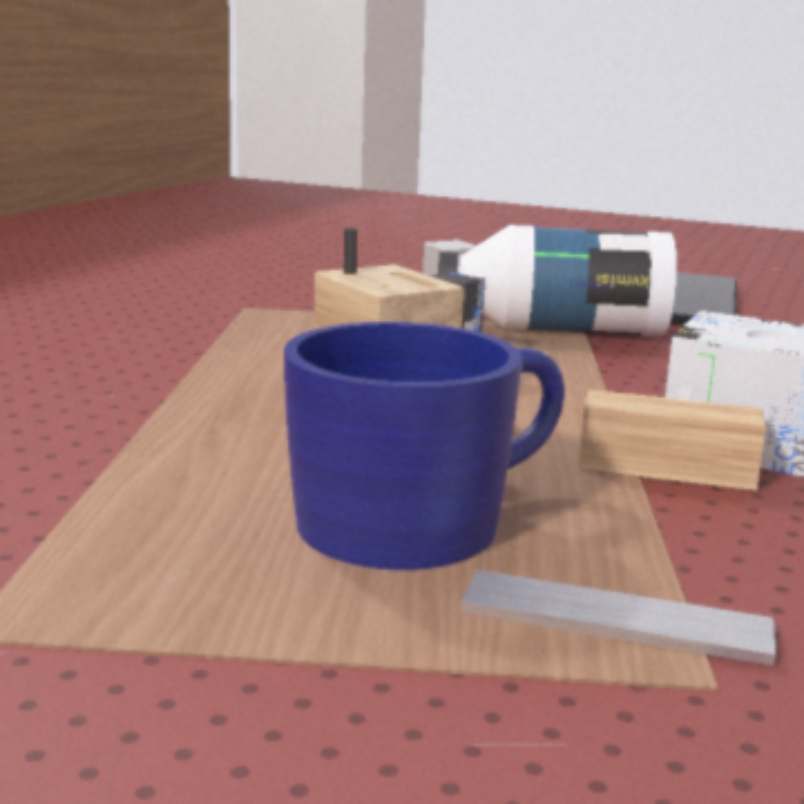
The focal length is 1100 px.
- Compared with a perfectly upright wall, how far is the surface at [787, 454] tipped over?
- Roughly 0°
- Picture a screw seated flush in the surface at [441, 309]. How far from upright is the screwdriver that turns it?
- Roughly 90°
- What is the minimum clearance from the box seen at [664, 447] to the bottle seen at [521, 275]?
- Roughly 19.4 centimetres
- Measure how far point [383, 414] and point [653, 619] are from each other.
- Roughly 11.1 centimetres
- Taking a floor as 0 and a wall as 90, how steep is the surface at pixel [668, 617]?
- Roughly 0°
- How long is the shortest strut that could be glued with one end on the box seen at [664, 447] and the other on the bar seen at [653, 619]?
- Roughly 11.9 centimetres
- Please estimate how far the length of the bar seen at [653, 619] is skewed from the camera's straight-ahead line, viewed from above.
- Roughly 75°
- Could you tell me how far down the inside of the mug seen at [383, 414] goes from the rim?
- Roughly 6.8 centimetres
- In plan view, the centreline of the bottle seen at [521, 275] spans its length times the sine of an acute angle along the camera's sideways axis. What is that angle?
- Roughly 87°
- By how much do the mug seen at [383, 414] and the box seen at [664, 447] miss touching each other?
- Roughly 2.1 centimetres
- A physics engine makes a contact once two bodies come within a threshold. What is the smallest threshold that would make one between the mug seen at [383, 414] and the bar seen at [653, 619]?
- Roughly 1.3 centimetres
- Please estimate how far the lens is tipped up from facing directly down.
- Roughly 72°
